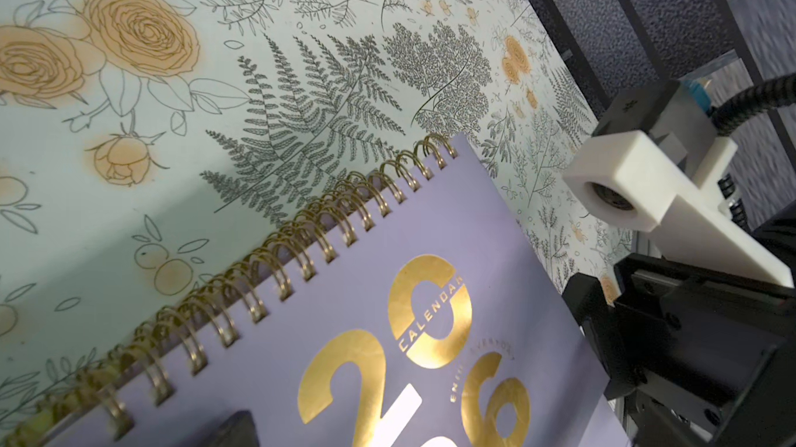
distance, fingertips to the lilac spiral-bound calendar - 2 inches
